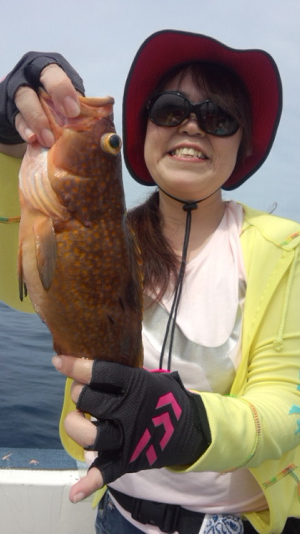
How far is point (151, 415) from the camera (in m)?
0.34
